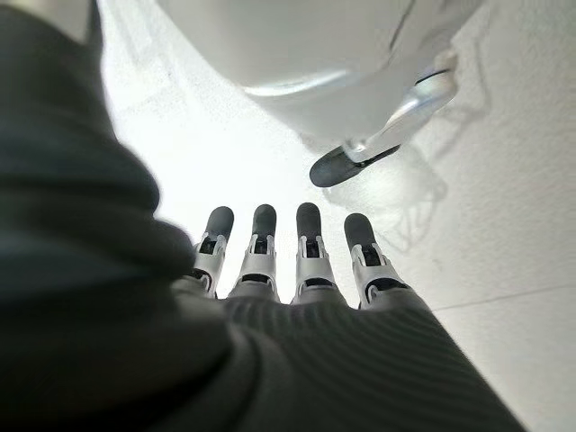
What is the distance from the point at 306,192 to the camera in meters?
0.586

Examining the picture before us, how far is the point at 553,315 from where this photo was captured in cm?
49.8

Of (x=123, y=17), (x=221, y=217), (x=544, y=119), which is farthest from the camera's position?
(x=123, y=17)

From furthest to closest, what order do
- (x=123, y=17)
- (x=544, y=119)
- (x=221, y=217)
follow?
(x=123, y=17), (x=544, y=119), (x=221, y=217)

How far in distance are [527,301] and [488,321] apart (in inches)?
3.13

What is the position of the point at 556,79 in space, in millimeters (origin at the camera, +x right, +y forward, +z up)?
(475, 416, 223)

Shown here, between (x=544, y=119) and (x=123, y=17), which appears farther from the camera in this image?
(x=123, y=17)

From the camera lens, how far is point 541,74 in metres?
0.420

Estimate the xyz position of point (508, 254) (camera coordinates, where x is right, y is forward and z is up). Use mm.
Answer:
(457, 495, -69)

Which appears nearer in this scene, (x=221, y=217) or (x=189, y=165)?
(x=221, y=217)

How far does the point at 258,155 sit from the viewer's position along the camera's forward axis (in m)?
0.587

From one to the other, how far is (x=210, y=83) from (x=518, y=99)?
56.2cm

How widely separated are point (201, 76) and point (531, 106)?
60.5 centimetres

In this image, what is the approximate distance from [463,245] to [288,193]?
0.354m

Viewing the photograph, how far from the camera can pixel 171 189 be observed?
656mm

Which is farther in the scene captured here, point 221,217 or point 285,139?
point 285,139

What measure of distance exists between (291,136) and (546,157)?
44.6 cm

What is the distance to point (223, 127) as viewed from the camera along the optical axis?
590mm

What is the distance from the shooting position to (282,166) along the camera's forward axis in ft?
1.912

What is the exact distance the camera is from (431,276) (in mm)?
540

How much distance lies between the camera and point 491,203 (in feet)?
1.587

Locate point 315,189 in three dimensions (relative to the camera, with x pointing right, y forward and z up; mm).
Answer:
(111, 579, 60)

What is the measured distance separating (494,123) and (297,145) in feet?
1.122
